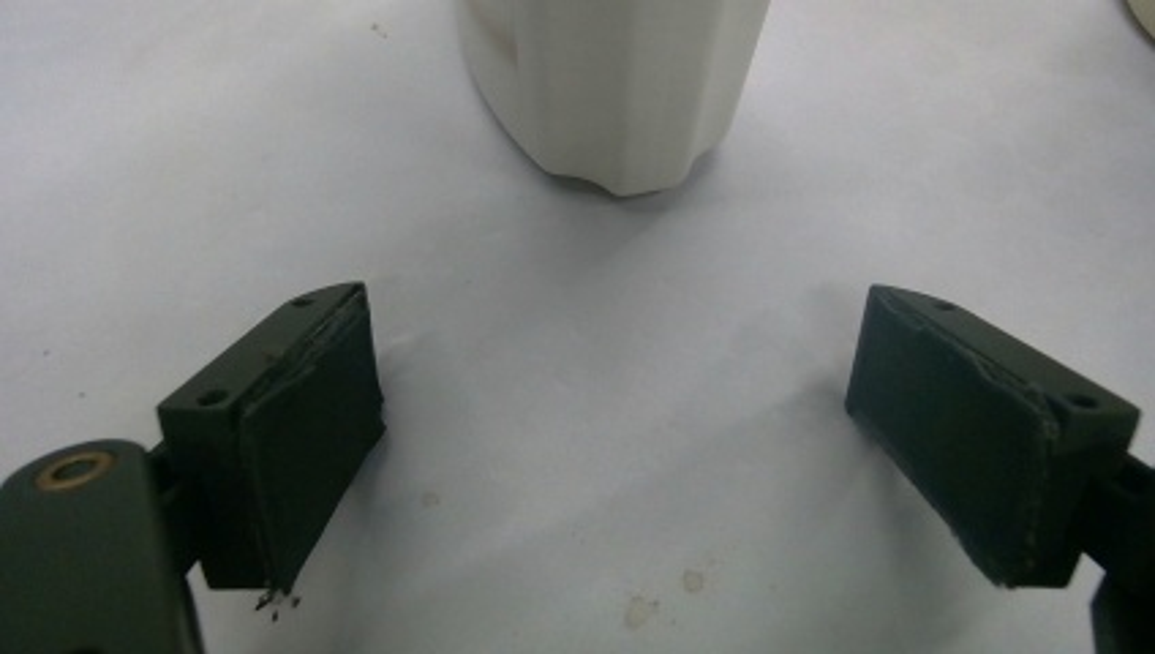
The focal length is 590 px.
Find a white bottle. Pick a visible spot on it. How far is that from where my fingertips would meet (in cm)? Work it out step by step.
Where the fingertips would meet: at (630, 337), depth ≈ 11.2 cm
White bottle: at (611, 74), depth ≈ 9.7 cm
Forward = object depth − fingertip depth = 9.7 − 11.2 = -1.5 cm
Right of the fingertips ≈ -0.4 cm
Down from the fingertips ≈ -4.3 cm
Total distance = √(forward² + right² + down²) = √((-1.5)² + (-0.4)² + (-4.3)²) = 4.6 cm
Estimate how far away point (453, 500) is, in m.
0.098
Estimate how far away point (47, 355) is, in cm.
10.7
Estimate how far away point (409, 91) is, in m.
0.136
